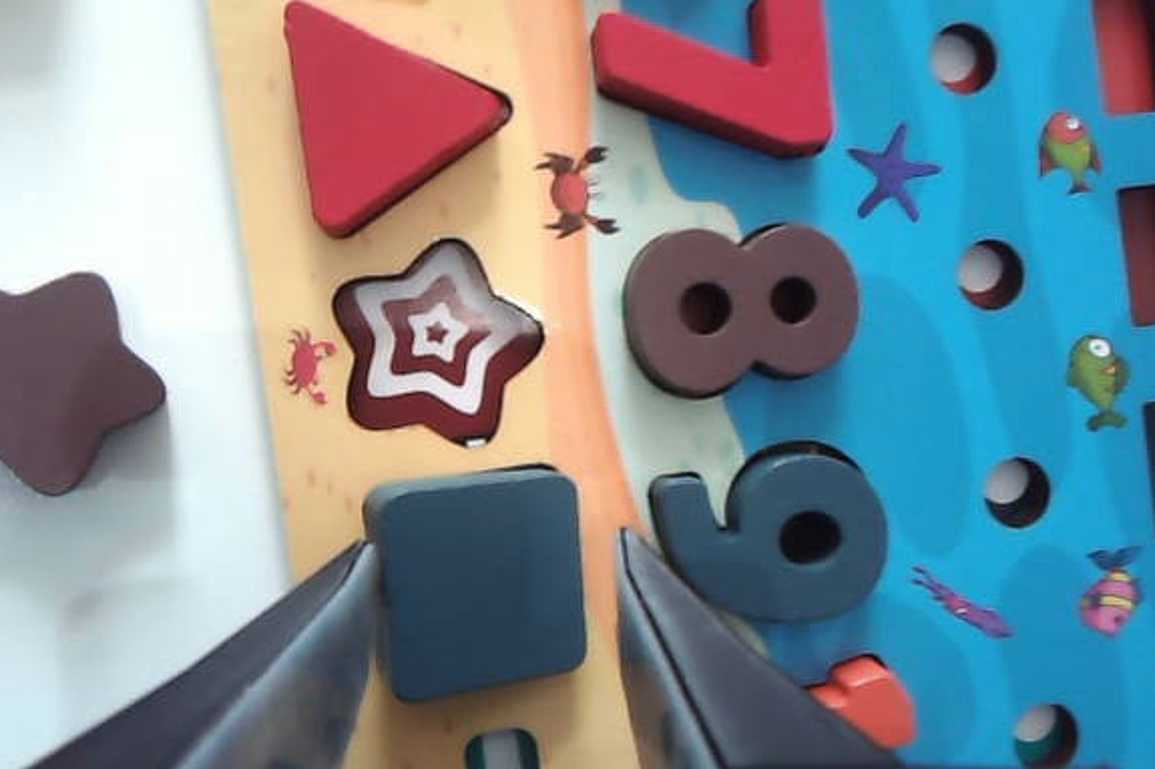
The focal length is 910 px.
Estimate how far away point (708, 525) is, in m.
0.151
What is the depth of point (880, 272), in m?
0.158
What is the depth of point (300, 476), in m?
0.151
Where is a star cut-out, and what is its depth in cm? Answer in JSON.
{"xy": [39, 376], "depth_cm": 13.4}
